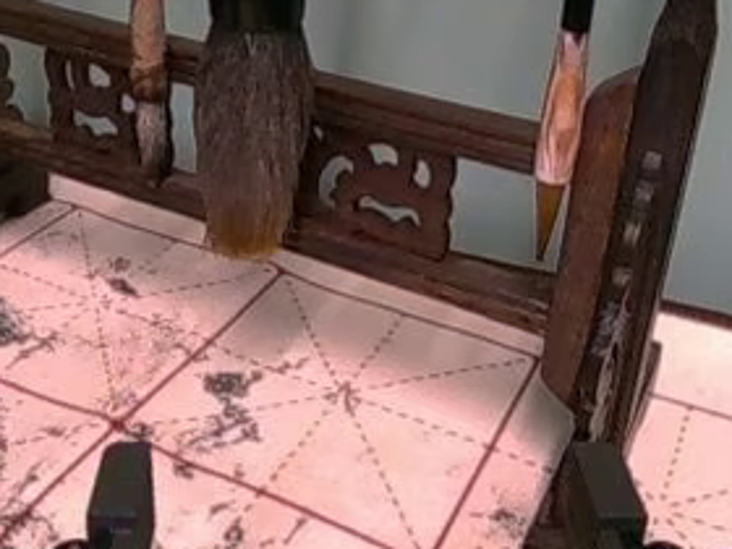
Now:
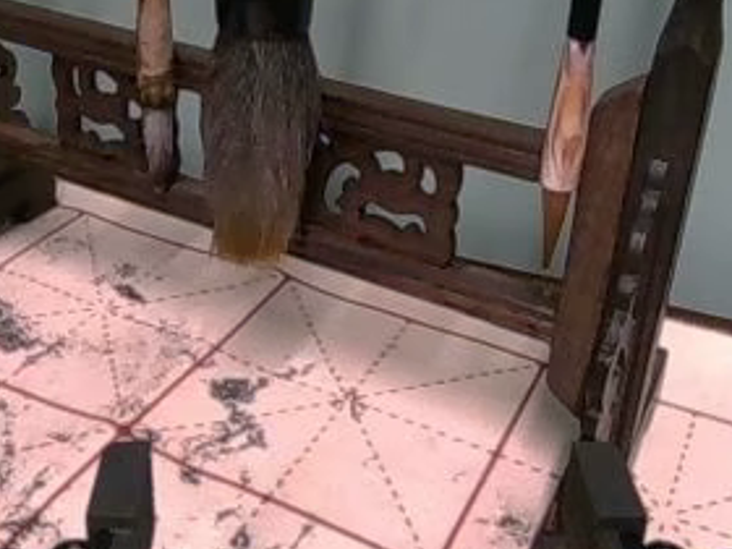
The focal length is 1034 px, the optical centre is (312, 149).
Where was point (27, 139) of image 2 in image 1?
[20, 133]
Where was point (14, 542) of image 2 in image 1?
[7, 537]
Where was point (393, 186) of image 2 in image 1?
[387, 180]
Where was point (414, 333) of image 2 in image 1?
[408, 326]
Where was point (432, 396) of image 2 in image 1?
[426, 389]
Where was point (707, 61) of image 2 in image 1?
[701, 53]
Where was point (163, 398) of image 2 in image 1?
[156, 392]
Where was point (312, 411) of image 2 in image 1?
[306, 405]
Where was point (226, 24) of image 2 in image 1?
[219, 17]
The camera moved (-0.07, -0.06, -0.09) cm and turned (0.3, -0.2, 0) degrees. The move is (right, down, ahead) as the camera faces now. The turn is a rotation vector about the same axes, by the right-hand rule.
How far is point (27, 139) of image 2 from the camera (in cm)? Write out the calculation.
Same point in image 1: (20, 133)
Lens distortion: small
Corrected for the turn = (20, 133) rotated by (-0.3, 0.2, 0) degrees = (24, 138)
Shift in x = 24 - 27 = -3 px, too small to triangulate
Estimated depth ≈ 35.6 cm
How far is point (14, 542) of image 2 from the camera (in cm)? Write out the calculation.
Same point in image 1: (7, 537)
Lens distortion: small
Corrected for the turn = (7, 537) rotated by (-0.3, 0.2, 0) degrees = (10, 543)
Shift in x = 10 - 14 = -4 px, too small to triangulate
Estimated depth ≈ 27.3 cm
